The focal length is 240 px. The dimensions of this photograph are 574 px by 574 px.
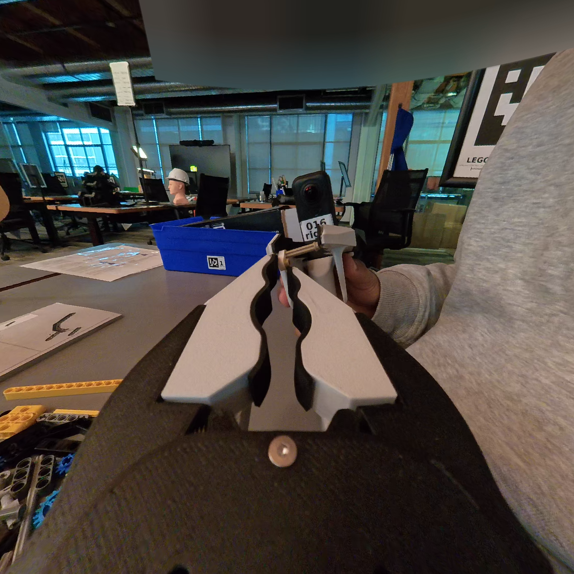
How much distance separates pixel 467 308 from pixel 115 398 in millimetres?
276

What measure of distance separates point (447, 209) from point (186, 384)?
190.45 inches

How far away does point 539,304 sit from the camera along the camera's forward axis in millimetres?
163

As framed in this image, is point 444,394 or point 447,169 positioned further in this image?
point 447,169

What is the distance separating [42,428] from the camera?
7.09 inches

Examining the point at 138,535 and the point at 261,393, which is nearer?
the point at 138,535

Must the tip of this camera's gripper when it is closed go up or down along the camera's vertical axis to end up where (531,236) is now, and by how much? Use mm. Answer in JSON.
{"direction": "up", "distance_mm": 23}

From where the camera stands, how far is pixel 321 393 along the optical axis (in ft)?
0.23

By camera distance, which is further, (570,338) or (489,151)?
(489,151)

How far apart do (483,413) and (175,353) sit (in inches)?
7.14

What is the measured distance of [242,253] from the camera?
493 millimetres

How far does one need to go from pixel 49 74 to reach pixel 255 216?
671.6 cm

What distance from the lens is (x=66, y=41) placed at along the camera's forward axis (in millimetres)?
3938

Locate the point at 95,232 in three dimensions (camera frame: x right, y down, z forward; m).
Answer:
(-1.702, -0.484, 2.137)

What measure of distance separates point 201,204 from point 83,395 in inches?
95.19

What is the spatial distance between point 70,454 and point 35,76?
7328 millimetres

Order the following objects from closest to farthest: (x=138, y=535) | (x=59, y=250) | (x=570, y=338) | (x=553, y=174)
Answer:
(x=138, y=535) < (x=570, y=338) < (x=553, y=174) < (x=59, y=250)

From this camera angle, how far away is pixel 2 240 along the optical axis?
9.635ft

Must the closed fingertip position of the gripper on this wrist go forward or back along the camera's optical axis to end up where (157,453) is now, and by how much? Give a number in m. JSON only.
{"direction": "back", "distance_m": 0.103}

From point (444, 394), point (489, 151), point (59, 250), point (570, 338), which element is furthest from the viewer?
point (59, 250)

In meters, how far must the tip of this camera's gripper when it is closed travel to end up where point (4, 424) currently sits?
0.24

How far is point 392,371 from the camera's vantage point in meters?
0.07

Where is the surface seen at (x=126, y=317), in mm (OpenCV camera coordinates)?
(-233, 44, 350)

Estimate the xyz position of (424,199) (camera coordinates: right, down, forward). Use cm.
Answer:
(247.3, -157.0, 432.5)

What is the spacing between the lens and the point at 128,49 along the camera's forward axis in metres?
4.12

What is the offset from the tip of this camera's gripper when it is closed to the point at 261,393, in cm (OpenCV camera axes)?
(-0.8, 4.7, -8.0)

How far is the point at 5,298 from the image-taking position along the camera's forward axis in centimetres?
39.8
